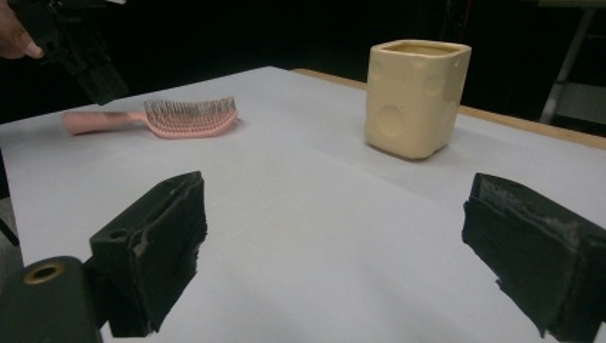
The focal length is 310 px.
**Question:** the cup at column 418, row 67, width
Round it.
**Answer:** Edge to edge, the cup at column 418, row 67 spans 9 centimeters.

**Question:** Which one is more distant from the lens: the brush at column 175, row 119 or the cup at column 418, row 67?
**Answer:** Of the two, the brush at column 175, row 119 and the cup at column 418, row 67, the farther is the brush.

